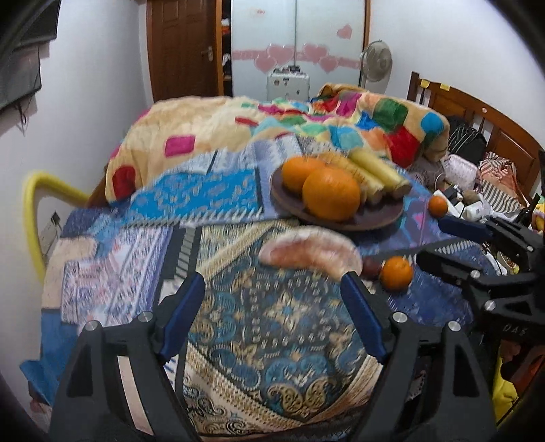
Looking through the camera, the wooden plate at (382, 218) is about 0.241 metres away.
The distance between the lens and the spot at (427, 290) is 0.166 metres.
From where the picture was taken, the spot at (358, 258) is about 0.190 metres away.
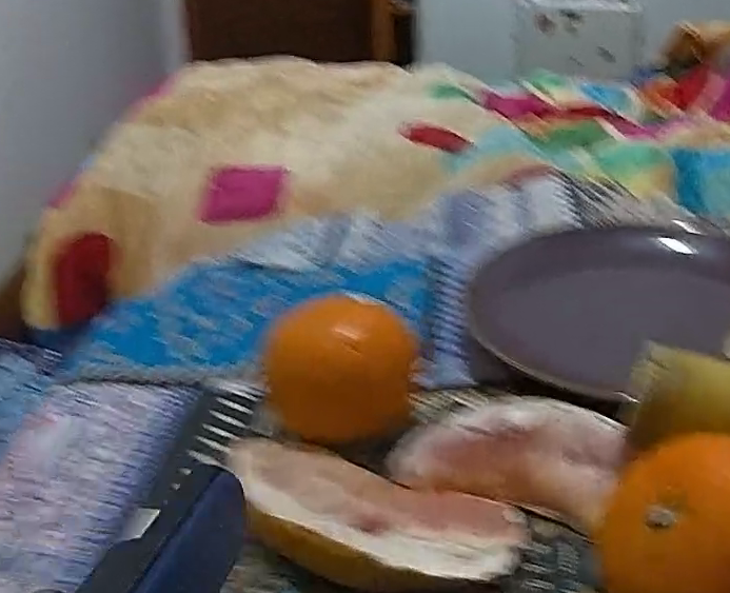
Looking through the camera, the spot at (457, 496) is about 0.216 metres away.
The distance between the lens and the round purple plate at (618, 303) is 0.322 metres.
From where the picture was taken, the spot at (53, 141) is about 1.806 metres away.
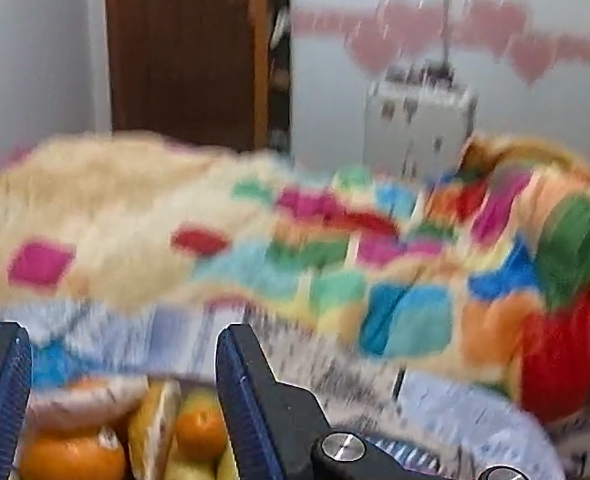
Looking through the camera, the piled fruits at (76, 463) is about 0.299 metres away.
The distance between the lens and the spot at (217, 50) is 2.711 metres.
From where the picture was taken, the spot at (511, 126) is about 2.094 metres away.
